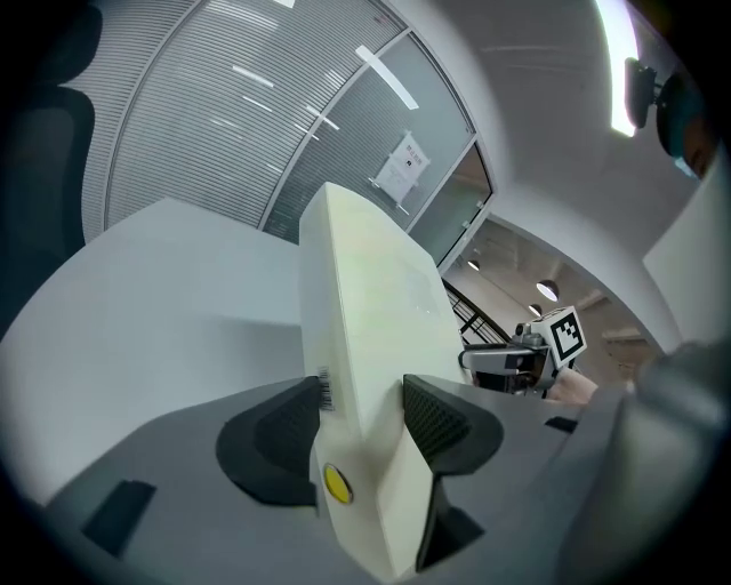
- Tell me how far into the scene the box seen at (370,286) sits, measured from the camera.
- Estimated at 11.9 centimetres.
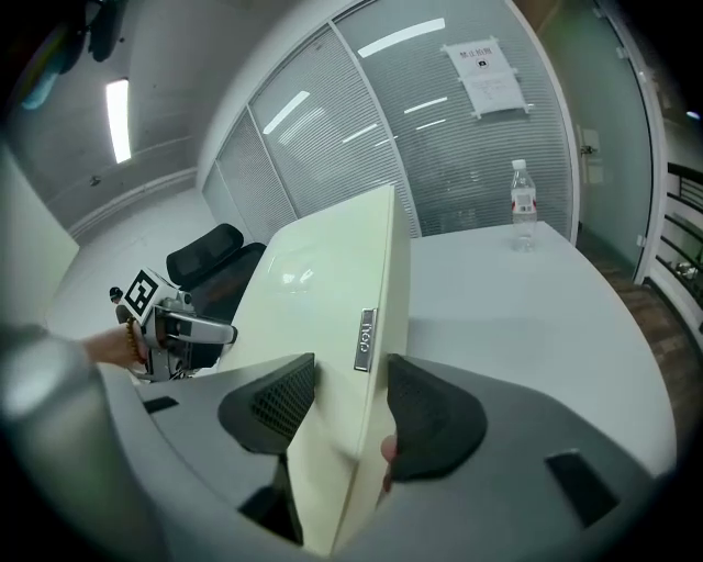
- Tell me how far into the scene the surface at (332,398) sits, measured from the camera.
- Estimated at 8.8 centimetres.
